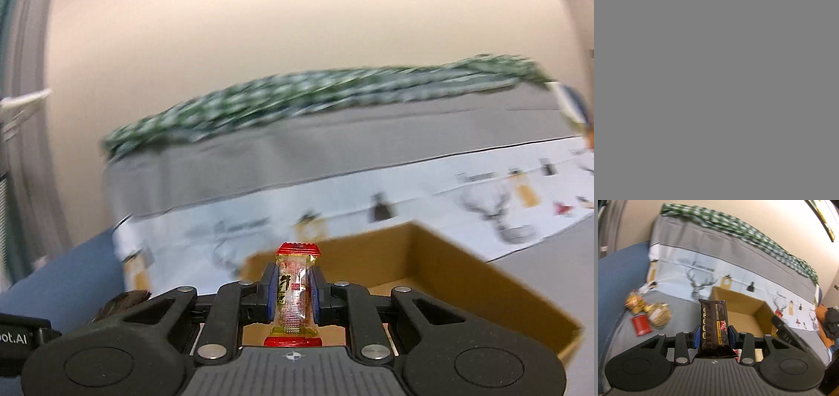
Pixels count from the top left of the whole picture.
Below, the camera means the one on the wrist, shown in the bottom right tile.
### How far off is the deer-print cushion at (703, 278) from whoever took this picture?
61.1 centimetres

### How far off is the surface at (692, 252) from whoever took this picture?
55.7 centimetres

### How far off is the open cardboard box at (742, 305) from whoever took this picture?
50.9 centimetres

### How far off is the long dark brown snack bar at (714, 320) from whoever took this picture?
15.4 centimetres

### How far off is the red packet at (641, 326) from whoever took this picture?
29.2 centimetres

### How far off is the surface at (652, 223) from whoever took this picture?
55.7 centimetres

